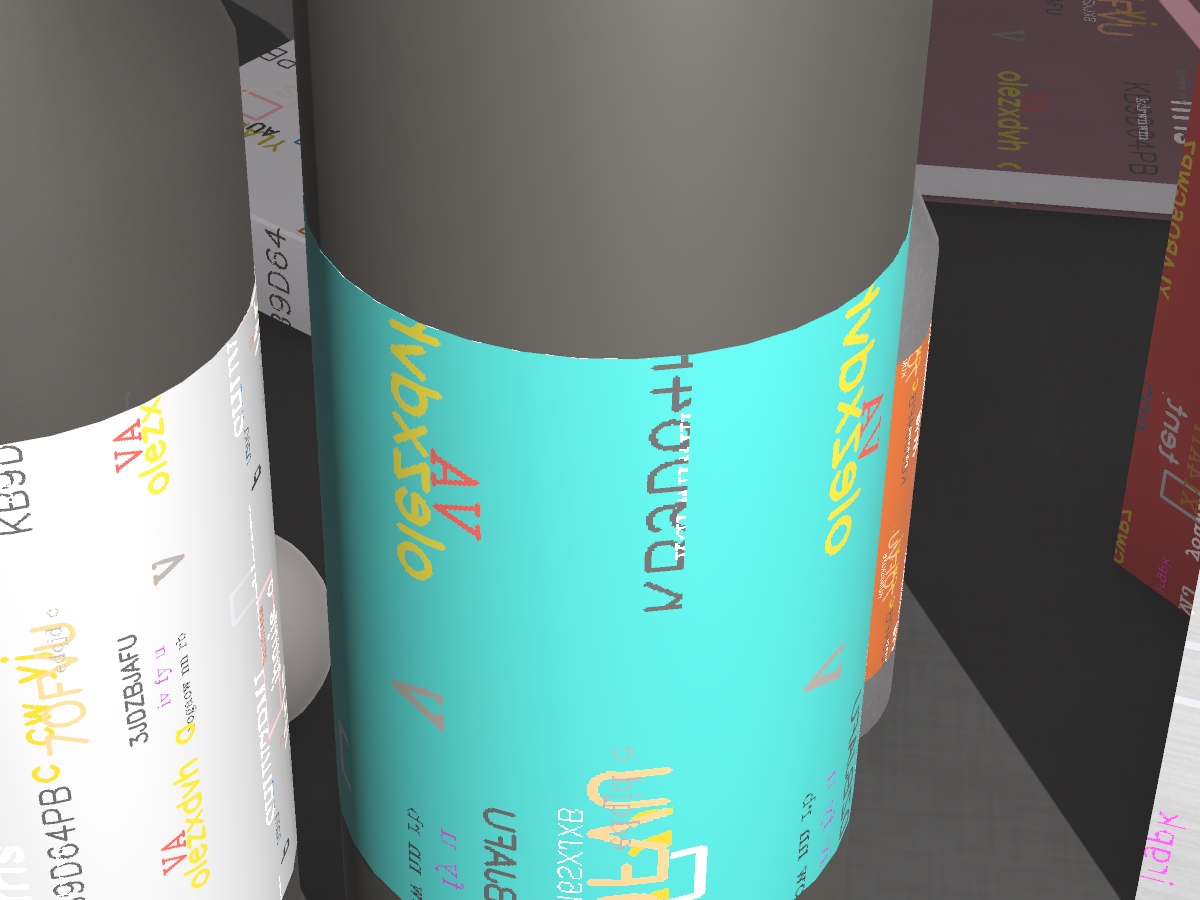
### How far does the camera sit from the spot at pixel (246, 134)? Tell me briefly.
About 646 millimetres.

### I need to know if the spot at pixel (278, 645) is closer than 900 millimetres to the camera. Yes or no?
yes

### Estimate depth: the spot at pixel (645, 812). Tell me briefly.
391 millimetres from the camera.

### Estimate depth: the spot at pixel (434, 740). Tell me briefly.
Depth: 392 millimetres.

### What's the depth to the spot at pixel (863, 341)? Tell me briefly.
362 millimetres from the camera.

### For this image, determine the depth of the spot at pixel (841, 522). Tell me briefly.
The spot at pixel (841, 522) sits about 379 millimetres away.

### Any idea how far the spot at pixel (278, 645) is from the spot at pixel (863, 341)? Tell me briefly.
Somewhere around 104 millimetres.

